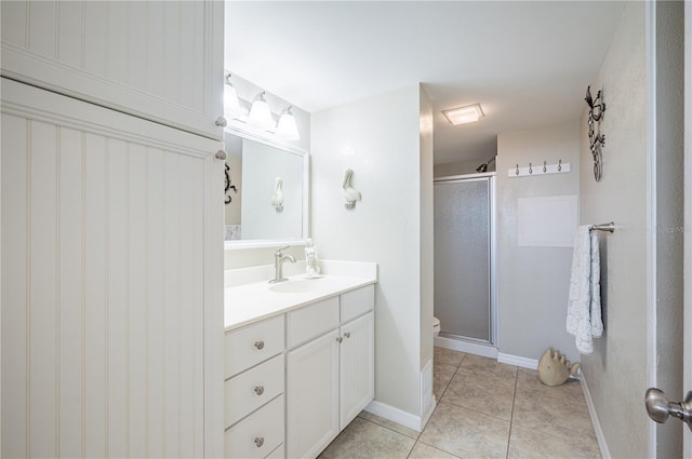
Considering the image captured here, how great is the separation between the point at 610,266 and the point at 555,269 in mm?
1138

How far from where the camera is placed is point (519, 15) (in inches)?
49.4

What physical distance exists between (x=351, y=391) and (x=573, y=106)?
103 inches

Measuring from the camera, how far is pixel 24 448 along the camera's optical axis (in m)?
0.56

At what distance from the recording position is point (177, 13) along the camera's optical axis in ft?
2.64

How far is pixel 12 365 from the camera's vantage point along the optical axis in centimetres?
54

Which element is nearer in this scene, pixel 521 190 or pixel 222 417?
pixel 222 417

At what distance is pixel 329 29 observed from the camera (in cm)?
134

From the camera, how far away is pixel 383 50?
150 centimetres

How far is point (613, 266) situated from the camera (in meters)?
1.45

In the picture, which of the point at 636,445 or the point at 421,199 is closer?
the point at 636,445

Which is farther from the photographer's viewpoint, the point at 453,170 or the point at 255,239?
the point at 453,170

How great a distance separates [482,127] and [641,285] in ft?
6.45

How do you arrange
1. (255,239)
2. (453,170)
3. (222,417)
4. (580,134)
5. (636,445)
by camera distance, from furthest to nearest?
1. (453,170)
2. (580,134)
3. (255,239)
4. (636,445)
5. (222,417)

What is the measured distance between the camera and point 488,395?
2.17 m

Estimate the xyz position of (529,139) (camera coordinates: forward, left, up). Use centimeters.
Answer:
(266, -172, 84)

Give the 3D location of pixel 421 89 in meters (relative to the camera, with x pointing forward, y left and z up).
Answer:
(1.86, -0.50, 0.93)

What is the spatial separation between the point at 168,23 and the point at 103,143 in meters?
0.39

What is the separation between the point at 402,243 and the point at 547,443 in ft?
4.74

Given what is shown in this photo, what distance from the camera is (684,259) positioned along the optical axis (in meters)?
0.54

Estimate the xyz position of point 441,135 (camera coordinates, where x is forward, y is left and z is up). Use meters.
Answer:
(2.90, -0.98, 0.96)

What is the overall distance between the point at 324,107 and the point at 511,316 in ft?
8.44

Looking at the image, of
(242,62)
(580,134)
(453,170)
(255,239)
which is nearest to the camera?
(242,62)
